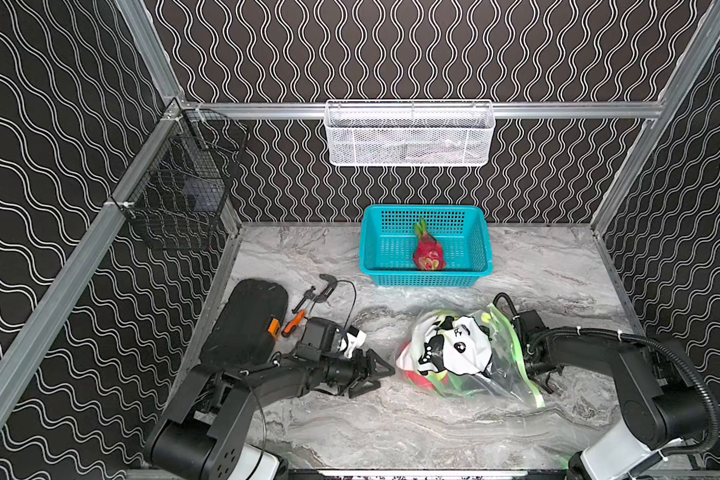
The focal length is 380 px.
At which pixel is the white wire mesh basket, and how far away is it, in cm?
(406, 134), 105.3 cm
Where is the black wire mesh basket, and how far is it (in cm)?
(187, 169), 102.5 cm
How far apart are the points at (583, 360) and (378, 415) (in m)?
0.46
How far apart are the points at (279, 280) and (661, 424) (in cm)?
93.9
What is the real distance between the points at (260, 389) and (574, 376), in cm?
75.0
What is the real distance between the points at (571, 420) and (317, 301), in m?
0.68
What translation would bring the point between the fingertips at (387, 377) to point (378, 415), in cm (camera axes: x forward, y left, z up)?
-0.5, 2.1, -8.4
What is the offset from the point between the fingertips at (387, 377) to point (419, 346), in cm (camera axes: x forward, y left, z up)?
-2.4, -7.0, 7.6
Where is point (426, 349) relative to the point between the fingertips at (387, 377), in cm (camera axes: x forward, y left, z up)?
-6.3, -8.4, 7.8
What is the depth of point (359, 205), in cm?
122.4
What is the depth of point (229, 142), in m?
1.05
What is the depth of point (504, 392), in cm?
77.0
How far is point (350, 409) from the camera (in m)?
0.87
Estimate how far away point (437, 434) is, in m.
0.84
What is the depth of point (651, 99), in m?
0.95
